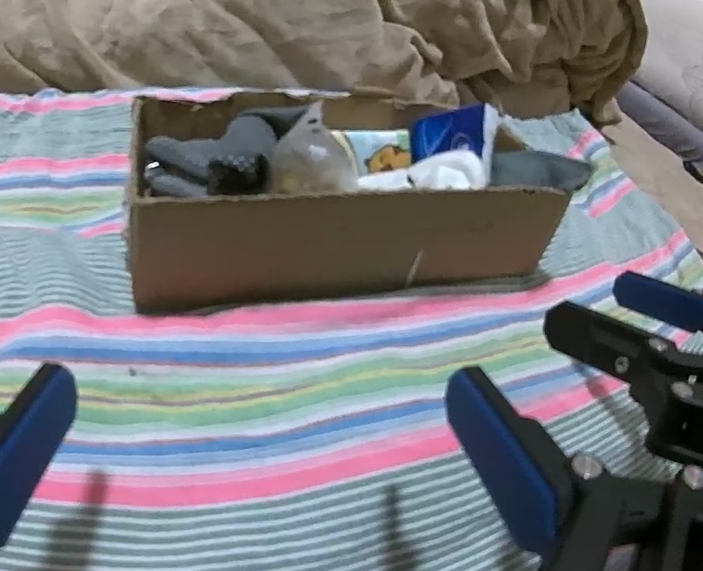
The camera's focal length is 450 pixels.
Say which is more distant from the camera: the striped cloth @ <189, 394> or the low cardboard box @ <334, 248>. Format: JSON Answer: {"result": "low cardboard box"}
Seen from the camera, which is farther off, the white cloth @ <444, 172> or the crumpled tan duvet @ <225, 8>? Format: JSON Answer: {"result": "crumpled tan duvet"}
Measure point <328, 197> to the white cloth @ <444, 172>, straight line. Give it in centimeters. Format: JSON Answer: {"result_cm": 8.7}
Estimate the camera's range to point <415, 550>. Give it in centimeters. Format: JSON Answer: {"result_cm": 15.2}
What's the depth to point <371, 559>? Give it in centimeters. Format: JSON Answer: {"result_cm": 14.5}
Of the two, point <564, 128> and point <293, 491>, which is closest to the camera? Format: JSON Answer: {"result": "point <293, 491>"}
